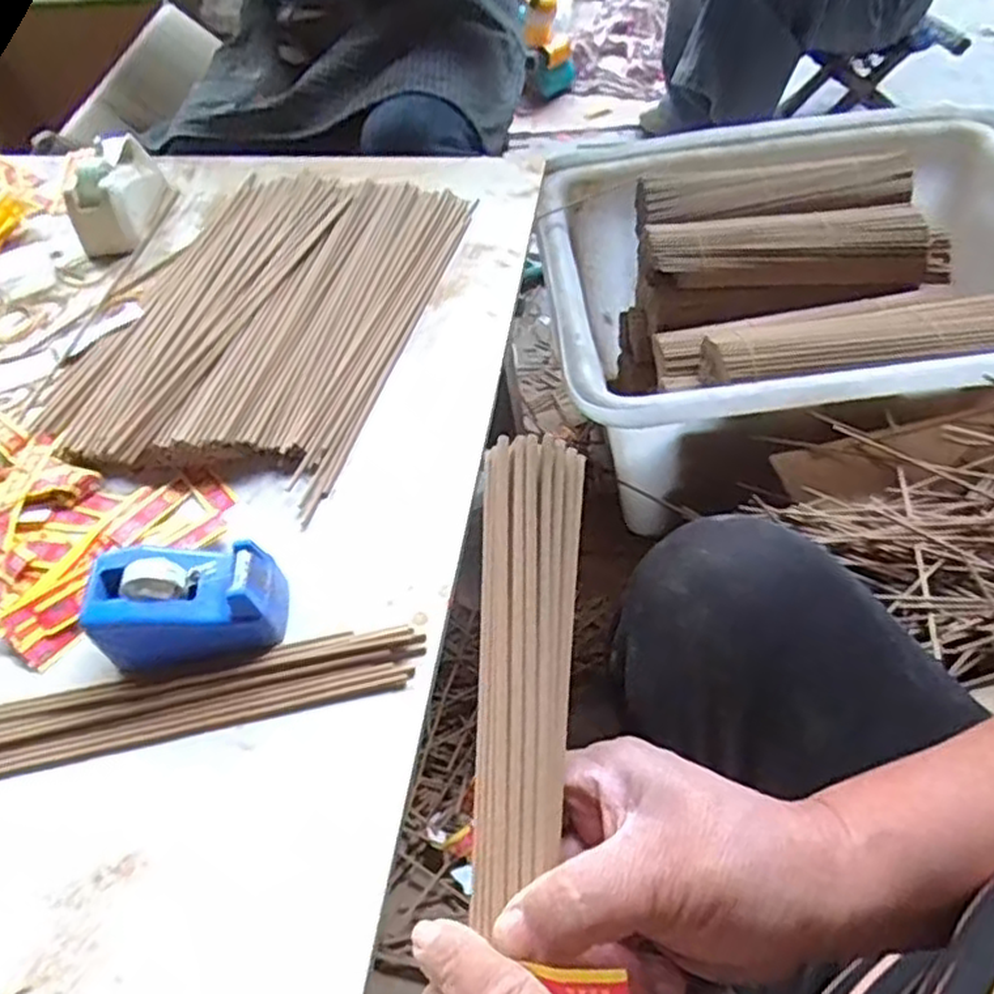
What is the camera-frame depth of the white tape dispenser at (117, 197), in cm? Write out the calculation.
Edge pixels: (116, 137), (116, 257)
Actual size across the line of sight ≈ 11.2 cm
Apparent size = 257 − 137 = 120 px
Focal length ≈ 780 px
Depth = focal length × actual size / apparent size = 780 × 11.2 / 120 = 72.8 cm
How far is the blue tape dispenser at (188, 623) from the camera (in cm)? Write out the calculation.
Edge pixels: (79, 613), (289, 600)
Actual size across the line of sight ≈ 11.9 cm
Apparent size = √((289 − 79)² + (613 − 600)²) = 210 px
Depth = focal length × actual size / apparent size = 780 × 11.9 / 210 = 44.2 cm
